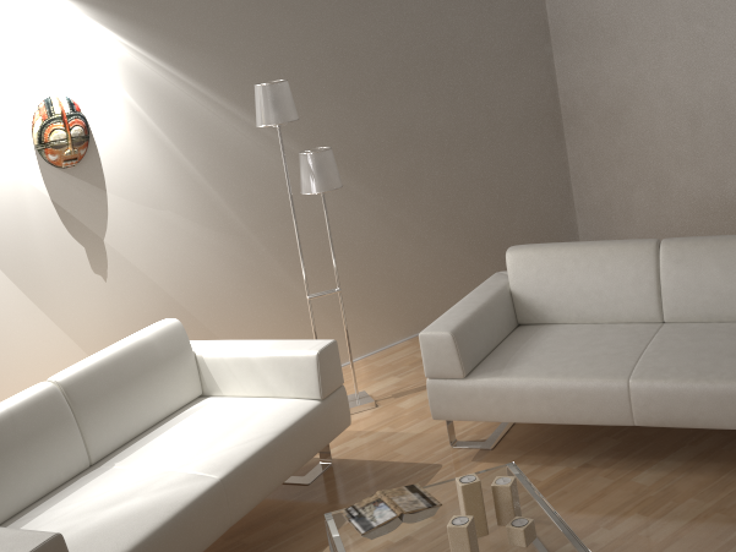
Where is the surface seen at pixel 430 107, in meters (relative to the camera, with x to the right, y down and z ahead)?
(0.37, -1.00, 6.31)

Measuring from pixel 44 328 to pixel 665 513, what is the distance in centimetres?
289

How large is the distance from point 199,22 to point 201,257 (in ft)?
3.91

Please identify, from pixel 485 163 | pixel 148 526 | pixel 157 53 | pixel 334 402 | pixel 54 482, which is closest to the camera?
pixel 148 526

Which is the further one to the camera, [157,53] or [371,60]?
[371,60]

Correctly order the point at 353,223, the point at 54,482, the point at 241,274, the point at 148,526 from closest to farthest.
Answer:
the point at 148,526 < the point at 54,482 < the point at 241,274 < the point at 353,223

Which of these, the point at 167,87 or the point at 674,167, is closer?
the point at 167,87

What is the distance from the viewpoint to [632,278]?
185 inches

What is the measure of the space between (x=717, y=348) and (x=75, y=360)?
2.92 meters

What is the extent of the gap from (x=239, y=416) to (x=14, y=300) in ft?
4.22

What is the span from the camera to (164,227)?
5419 mm

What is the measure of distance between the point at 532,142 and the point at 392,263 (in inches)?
52.2

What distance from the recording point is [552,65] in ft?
22.6

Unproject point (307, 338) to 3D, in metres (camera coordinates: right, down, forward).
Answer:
(-0.32, 0.33, 5.99)

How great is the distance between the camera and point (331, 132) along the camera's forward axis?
5.93 metres

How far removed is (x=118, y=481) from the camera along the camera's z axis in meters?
4.09

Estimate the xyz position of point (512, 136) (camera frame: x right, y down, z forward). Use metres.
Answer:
(0.92, -0.88, 6.72)

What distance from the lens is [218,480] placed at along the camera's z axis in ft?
13.1

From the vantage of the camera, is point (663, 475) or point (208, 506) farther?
point (663, 475)

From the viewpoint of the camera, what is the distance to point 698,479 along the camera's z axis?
162 inches

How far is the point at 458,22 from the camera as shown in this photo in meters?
6.37

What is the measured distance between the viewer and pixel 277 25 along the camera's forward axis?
565 cm

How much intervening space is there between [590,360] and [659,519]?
727mm
